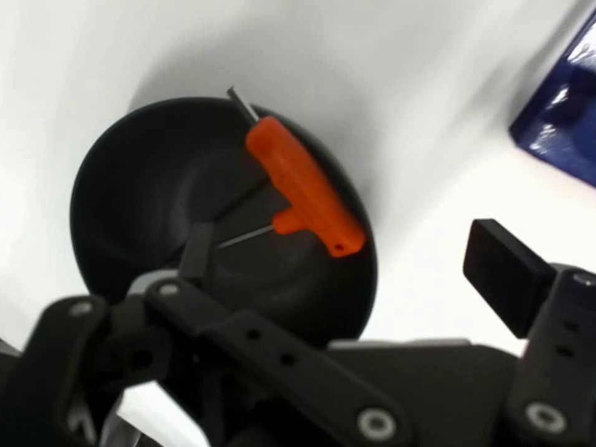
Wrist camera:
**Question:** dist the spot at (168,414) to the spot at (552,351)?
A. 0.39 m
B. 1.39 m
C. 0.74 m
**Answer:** A.

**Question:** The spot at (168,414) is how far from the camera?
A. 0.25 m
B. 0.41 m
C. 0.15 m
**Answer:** B.

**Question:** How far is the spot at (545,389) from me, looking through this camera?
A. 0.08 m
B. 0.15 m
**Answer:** A.

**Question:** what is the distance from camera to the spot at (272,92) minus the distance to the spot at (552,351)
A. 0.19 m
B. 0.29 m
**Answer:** A.

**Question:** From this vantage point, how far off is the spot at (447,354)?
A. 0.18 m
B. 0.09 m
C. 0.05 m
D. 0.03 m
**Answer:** B.

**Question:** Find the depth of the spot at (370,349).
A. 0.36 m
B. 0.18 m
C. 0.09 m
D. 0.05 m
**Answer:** C.

